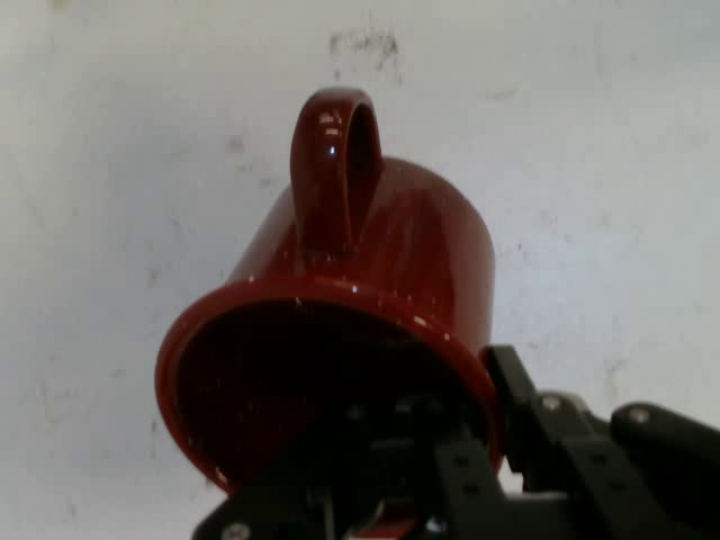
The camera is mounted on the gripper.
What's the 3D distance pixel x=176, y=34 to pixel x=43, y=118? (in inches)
~3.3 inches

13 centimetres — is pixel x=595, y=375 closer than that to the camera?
nope

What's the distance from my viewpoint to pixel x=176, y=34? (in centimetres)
~37.1 centimetres

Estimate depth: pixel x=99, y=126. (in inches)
~14.4 inches

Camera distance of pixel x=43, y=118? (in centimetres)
~37.1 centimetres

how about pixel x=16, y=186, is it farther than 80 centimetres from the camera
nope

